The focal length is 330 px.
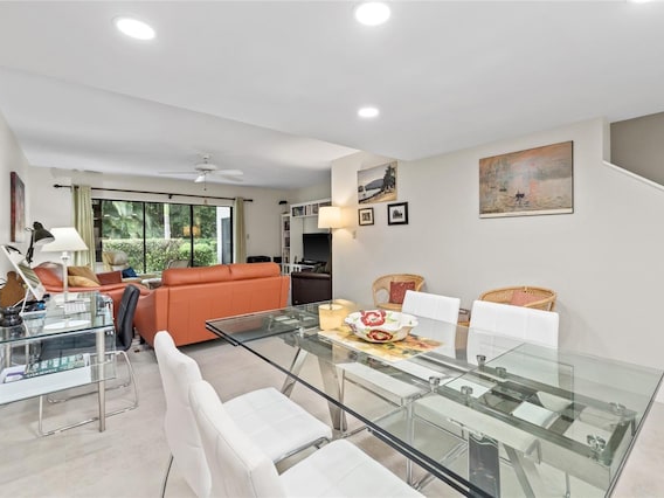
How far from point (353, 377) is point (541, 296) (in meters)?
2.41

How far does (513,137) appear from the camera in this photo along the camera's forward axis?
3220mm

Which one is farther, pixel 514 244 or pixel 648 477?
pixel 514 244

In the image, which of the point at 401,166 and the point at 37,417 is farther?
the point at 401,166

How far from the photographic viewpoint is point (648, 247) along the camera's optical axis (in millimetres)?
2498

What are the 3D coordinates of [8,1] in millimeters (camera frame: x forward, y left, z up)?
(1532, 1415, 1086)

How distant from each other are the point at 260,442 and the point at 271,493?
0.79 m

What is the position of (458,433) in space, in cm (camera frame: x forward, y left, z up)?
(103, -40, -58)

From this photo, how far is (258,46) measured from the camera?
5.84 ft

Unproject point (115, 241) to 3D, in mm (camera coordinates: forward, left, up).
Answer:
(6810, 4272, 151)

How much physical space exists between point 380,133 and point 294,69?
1346 millimetres

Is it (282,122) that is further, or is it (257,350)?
(282,122)

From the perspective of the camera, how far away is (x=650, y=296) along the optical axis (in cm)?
250

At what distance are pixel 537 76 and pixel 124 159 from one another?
564 centimetres

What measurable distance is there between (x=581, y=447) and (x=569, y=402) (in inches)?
11.2

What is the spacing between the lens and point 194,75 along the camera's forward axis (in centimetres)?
210

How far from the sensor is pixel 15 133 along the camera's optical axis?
4125mm

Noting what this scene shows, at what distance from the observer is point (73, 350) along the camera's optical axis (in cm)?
268

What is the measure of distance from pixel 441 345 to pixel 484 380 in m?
0.40

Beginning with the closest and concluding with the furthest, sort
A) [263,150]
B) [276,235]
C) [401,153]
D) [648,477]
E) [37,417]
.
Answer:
[648,477] < [37,417] < [401,153] < [263,150] < [276,235]

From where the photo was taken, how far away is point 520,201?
3.19 metres

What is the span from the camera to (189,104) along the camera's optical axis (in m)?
2.55

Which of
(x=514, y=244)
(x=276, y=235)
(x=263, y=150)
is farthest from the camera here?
(x=276, y=235)
